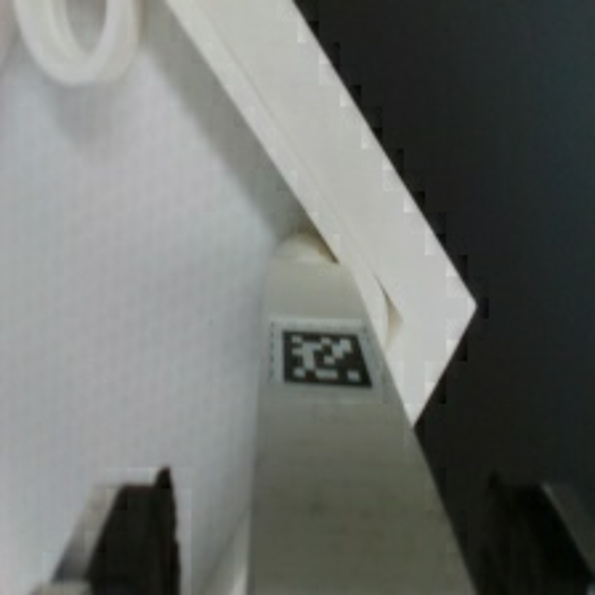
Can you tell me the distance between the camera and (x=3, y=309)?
17.4cm

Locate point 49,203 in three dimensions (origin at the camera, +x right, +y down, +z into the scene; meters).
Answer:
(-0.102, -0.020, 0.170)

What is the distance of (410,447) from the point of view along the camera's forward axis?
0.262 ft

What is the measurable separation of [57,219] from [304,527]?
15.1 cm

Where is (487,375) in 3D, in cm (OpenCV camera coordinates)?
(8.7, 2.2, 19.6)

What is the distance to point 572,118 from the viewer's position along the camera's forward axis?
18.2 cm

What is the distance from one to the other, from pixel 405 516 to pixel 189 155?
13.2 cm

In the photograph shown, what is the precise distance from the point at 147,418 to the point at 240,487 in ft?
0.149

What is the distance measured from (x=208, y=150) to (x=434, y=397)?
0.391ft

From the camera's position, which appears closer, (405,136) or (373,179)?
(373,179)

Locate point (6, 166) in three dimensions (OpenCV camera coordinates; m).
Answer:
(-0.117, -0.028, 0.166)

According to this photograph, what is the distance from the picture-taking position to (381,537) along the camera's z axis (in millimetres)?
63

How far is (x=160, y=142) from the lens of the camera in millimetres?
169

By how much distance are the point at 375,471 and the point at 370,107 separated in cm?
11.9

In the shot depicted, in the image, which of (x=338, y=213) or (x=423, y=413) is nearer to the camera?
(x=338, y=213)

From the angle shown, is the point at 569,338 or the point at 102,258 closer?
the point at 102,258

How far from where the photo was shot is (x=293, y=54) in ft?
0.468

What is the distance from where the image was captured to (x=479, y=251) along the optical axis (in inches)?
7.38

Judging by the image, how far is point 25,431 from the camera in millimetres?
183

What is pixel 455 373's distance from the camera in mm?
195

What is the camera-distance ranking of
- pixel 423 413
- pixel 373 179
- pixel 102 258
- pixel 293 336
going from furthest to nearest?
1. pixel 423 413
2. pixel 102 258
3. pixel 373 179
4. pixel 293 336

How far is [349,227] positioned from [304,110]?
29mm

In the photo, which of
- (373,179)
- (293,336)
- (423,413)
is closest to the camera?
(293,336)
